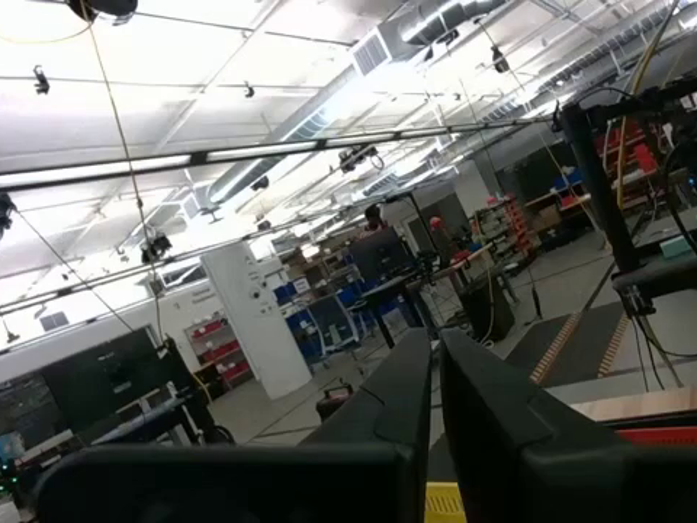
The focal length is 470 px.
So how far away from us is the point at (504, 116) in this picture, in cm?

Roughly 515.3 cm.

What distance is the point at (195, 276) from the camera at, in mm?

5193 mm from the camera.

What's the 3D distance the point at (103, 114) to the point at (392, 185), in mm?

Roughly 2930 mm.

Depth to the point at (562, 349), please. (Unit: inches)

I'd say 128.4 in.

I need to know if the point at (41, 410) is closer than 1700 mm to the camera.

Nope

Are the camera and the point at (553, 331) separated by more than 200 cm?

Yep

